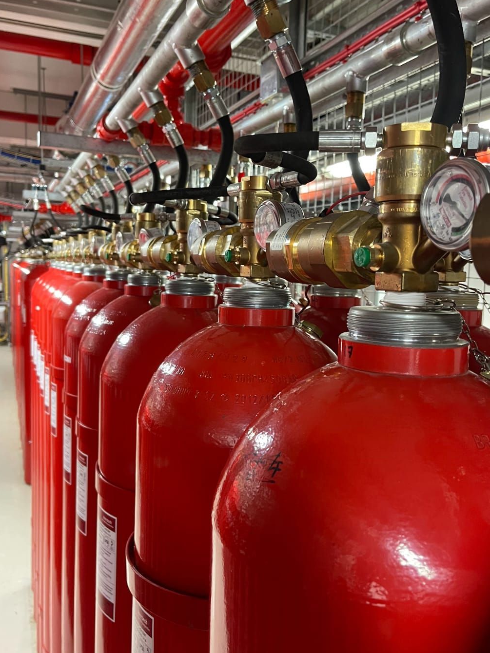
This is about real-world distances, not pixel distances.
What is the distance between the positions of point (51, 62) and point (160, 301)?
2.68 meters

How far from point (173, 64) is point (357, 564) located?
1022 mm

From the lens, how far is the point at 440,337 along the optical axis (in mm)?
460

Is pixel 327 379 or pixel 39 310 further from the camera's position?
pixel 39 310

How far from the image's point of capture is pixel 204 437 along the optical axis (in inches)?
26.1

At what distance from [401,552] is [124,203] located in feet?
11.5

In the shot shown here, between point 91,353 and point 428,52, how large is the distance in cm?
83

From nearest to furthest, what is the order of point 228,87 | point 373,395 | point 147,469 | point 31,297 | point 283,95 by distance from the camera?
1. point 373,395
2. point 147,469
3. point 283,95
4. point 228,87
5. point 31,297

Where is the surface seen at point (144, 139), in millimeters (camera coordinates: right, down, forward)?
(-240, -447, 1468)

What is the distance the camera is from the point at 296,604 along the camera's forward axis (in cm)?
40

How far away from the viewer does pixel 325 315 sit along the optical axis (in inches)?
41.2

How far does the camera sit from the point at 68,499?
1.48 m

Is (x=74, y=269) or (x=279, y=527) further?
(x=74, y=269)

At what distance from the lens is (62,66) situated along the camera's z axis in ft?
10.9

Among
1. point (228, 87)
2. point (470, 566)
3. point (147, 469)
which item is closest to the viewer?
point (470, 566)

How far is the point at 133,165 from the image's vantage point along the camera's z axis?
2667 millimetres

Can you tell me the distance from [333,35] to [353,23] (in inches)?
8.8

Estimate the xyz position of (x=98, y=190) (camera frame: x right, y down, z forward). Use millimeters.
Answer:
(-591, -550, 2492)

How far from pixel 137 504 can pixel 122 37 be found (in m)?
0.83

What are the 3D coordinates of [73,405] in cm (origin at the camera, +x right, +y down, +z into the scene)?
(-41, 19, 150)

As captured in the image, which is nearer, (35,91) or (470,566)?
(470,566)

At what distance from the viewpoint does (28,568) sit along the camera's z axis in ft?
9.12

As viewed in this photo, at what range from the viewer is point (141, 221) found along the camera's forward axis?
1.32 meters
